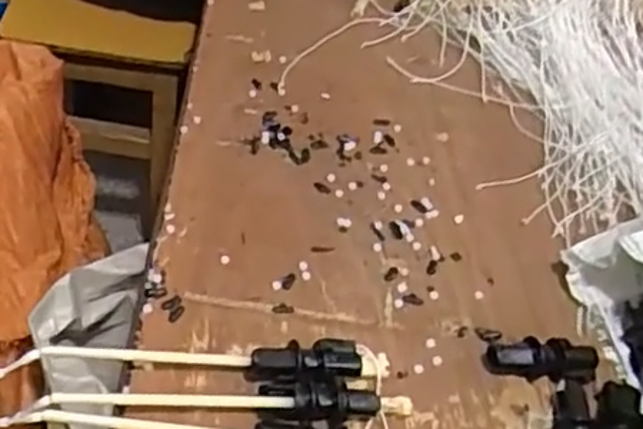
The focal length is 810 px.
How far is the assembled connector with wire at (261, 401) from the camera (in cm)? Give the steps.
Endpoints: (37, 401), (411, 401)
True size ≈ 20.7 cm
Size in the image = 411 - 37 = 374 px
Distance from the camera = focal length × true size / size in the image = 810 × 20.7 / 374 = 44.8 cm
